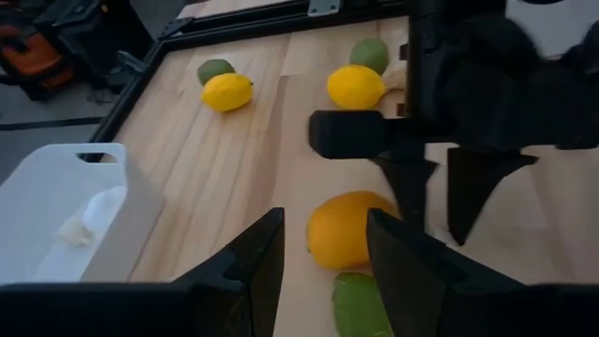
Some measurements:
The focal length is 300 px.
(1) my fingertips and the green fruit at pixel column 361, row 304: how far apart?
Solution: The fingertips are 0.127 metres from the green fruit at pixel column 361, row 304.
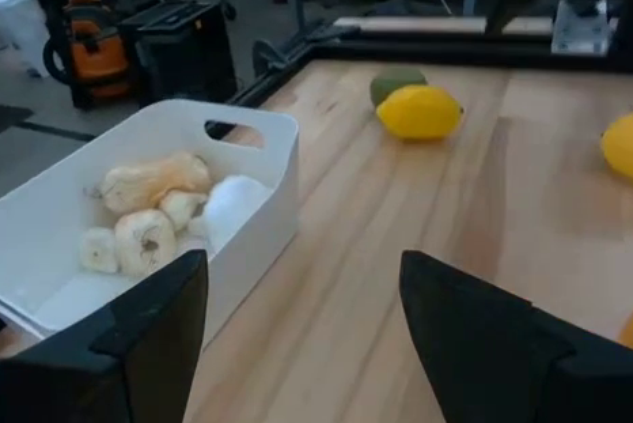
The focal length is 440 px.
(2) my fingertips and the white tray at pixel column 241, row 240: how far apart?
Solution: The fingertips are 0.144 metres from the white tray at pixel column 241, row 240.
